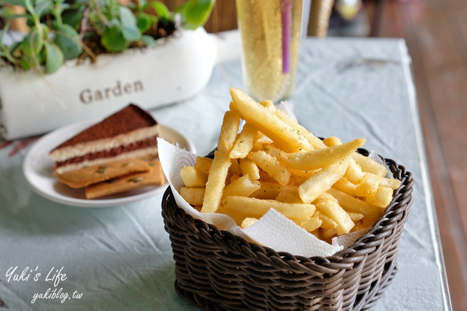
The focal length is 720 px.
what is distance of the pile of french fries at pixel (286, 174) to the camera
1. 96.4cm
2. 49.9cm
2.
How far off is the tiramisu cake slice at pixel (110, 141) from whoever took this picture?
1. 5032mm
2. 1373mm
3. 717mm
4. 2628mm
3.
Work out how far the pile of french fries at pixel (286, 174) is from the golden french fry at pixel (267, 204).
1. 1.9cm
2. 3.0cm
2.
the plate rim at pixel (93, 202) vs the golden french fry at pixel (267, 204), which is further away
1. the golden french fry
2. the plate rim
2.
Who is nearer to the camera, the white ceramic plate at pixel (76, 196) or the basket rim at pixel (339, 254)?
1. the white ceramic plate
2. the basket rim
2.
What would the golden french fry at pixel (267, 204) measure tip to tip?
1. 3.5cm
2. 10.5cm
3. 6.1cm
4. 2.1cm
3.
